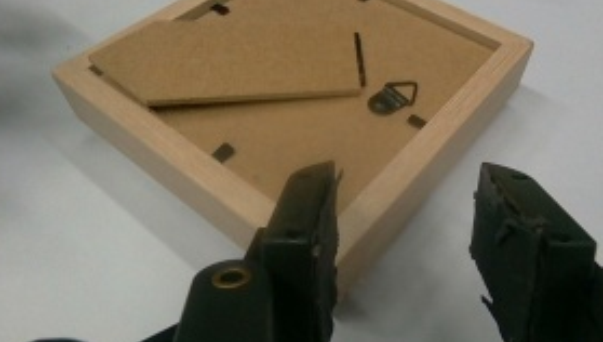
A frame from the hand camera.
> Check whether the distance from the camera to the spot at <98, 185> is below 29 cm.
Yes.
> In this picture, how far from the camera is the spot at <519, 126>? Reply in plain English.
The camera is 17.9 cm from the spot at <519, 126>.
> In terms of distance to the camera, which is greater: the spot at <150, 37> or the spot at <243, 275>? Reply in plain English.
Farther: the spot at <150, 37>
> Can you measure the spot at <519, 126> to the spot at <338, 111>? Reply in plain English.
Approximately 8.0 cm.
